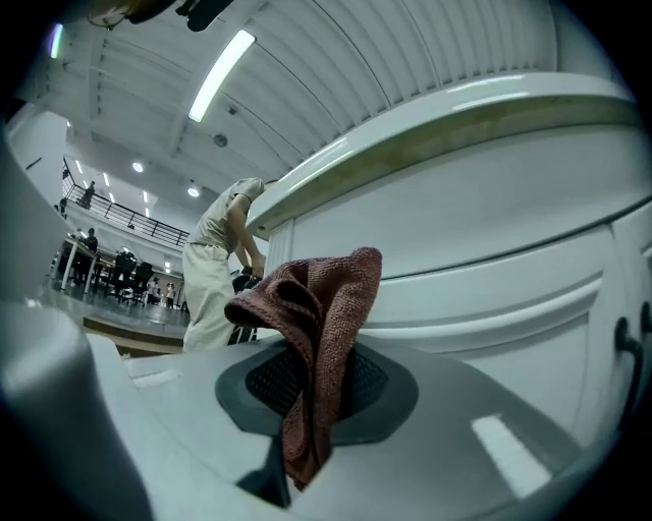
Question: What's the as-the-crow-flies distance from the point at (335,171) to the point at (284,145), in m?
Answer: 2.518 m

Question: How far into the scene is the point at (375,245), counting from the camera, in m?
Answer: 0.117 m

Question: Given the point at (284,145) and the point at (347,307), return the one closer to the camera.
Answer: the point at (347,307)

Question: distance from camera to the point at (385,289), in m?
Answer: 0.102 m

